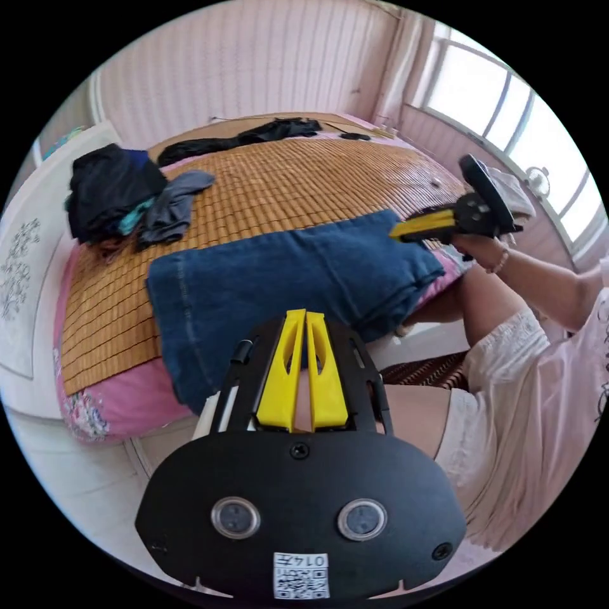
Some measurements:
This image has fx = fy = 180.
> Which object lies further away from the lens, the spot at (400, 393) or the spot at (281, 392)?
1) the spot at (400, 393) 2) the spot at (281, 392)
1
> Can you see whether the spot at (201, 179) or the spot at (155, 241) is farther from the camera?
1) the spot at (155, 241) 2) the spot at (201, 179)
2
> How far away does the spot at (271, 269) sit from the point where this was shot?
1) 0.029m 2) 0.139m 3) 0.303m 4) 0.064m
3
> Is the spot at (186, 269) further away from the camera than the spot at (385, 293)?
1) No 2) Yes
1
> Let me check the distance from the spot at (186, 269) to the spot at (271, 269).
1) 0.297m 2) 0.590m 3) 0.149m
3
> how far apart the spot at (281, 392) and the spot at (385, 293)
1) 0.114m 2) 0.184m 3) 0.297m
3
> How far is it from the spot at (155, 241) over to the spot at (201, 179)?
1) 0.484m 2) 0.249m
2
